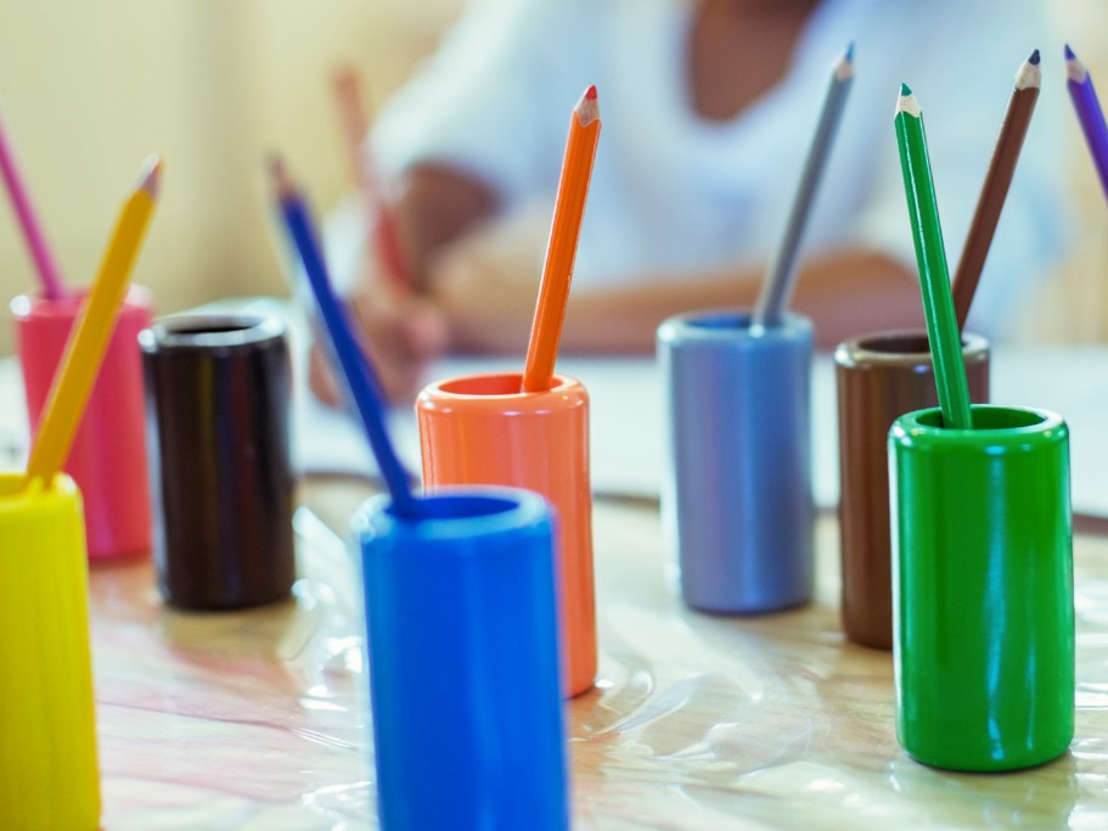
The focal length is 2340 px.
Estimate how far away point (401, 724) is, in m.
0.54
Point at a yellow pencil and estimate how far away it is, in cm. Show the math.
Location: (93, 331)
Endpoints: (37, 483), (157, 159)
Span in the image = √((157 - 37)² + (483 - 159)²) = 346 px
Real span ≈ 8.3 cm
Depth = focal length × real span / span in the image = 2340 × 8.3 / 346 = 56.1 cm
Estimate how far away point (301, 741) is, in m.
0.63
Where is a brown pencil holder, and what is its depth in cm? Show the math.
Location: (866, 461)
Endpoints: (850, 639), (904, 331)
Span in the image = √((904 - 850)² + (639 - 331)²) = 313 px
Real span ≈ 9.2 cm
Depth = focal length × real span / span in the image = 2340 × 9.2 / 313 = 68.8 cm
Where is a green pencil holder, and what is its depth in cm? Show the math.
Location: (983, 587)
Endpoints: (979, 405), (985, 770)
Span in the image = √((985 - 979)² + (770 - 405)²) = 365 px
Real span ≈ 9.2 cm
Depth = focal length × real span / span in the image = 2340 × 9.2 / 365 = 59.0 cm
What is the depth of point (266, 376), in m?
0.75
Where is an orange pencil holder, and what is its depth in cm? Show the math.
Location: (527, 460)
Endpoints: (477, 376), (595, 678)
Span in the image = √((595 - 477)² + (678 - 376)²) = 324 px
Real span ≈ 9.0 cm
Depth = focal length × real span / span in the image = 2340 × 9.0 / 324 = 65.0 cm
